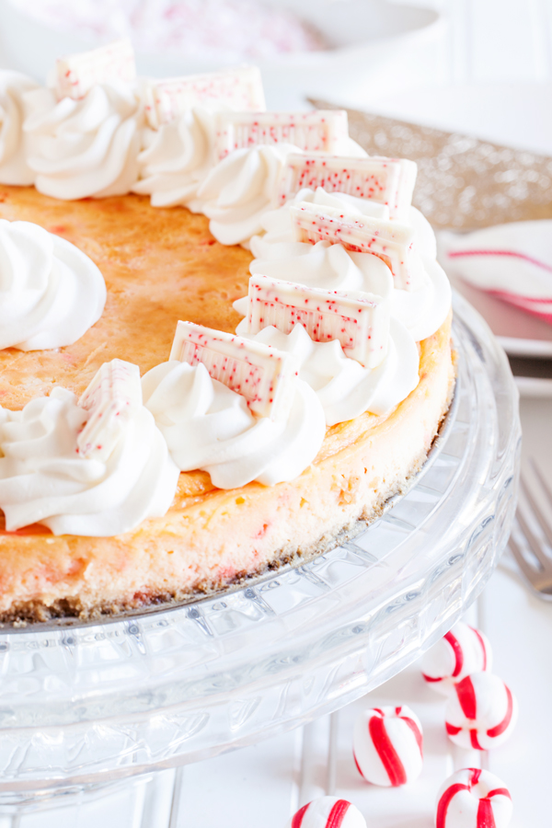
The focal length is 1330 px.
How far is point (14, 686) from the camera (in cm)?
28.5
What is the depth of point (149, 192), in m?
0.424
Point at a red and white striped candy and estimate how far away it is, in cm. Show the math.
Position in the image: (388, 746)
Endpoints: (384, 707), (393, 787)
Apparent size = sqrt((393 - 384)^2 + (787 - 707)^2) = 81 px
True size ≈ 2.0 cm
Depth = focal length * true size / apparent size = 1330 * 2.0 / 81 = 32.8 cm
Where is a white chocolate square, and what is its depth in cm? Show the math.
Position in the image: (322, 316)
Endpoints: (248, 295), (388, 334)
Apparent size = sqrt((388 - 248)^2 + (334 - 295)^2) = 145 px
True size ≈ 3.6 cm
Depth = focal length * true size / apparent size = 1330 * 3.6 / 145 = 33.0 cm
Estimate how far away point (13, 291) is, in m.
0.344
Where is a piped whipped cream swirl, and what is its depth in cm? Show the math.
Position in the image: (350, 263)
Endpoints: (254, 237), (449, 294)
Apparent size = sqrt((449 - 254)^2 + (294 - 237)^2) = 203 px
True size ≈ 5.4 cm
Depth = focal length * true size / apparent size = 1330 * 5.4 / 203 = 35.4 cm
